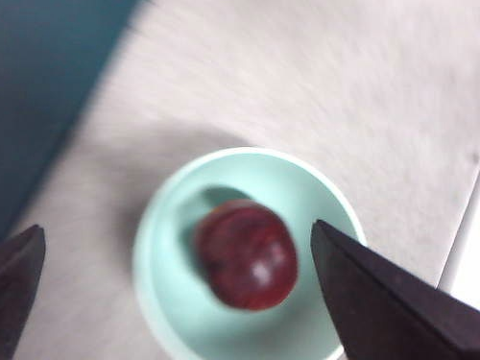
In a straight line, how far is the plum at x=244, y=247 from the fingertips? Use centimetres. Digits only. 11.2
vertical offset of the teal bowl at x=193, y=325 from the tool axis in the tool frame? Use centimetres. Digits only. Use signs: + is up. -12.3
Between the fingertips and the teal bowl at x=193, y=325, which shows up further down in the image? the teal bowl at x=193, y=325
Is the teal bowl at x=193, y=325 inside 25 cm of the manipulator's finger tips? yes
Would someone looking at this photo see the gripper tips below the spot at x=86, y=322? no
